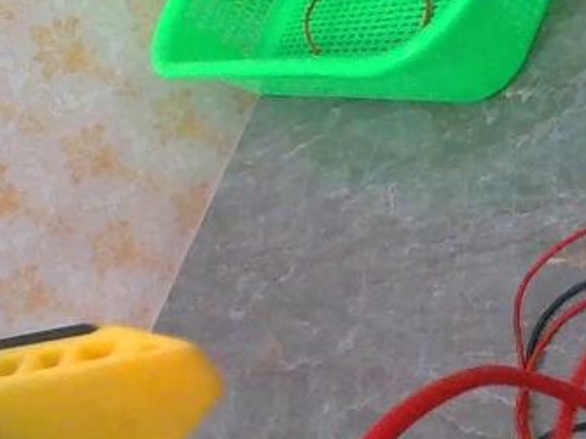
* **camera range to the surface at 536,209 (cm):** 38.1
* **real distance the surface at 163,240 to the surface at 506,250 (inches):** 16.3
